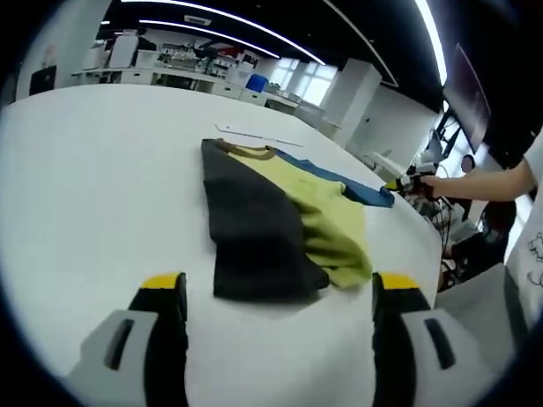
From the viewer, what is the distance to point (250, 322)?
0.124 m

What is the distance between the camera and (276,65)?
5.740 m

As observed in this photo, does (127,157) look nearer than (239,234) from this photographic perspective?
No

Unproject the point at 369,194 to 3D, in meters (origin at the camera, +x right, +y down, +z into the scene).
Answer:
(0.286, -0.025, 0.487)

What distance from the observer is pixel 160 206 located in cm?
17.8

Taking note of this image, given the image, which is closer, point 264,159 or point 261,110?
point 264,159

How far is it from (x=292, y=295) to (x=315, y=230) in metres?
0.071

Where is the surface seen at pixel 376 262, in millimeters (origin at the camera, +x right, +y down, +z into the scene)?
(165, 94, 249)

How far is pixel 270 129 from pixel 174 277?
0.599 meters

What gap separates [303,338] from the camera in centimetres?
12.6

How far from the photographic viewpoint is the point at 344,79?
3.770m

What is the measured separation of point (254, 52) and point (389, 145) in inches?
229.61

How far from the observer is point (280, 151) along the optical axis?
0.436 m

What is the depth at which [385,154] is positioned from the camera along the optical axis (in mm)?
3019

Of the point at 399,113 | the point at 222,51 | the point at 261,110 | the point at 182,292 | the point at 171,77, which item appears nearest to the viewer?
the point at 182,292

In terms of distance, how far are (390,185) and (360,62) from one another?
4.894 meters

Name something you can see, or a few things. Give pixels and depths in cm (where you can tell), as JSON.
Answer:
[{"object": "blue bin", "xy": [256, 86], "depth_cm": 229.7}, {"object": "wide white table", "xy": [84, 184]}, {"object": "white sleeve", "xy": [540, 162]}, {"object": "dark ceiling", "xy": [251, 12]}, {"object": "white pillar", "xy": [350, 103], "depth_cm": 374.1}]

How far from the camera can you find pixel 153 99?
463 mm
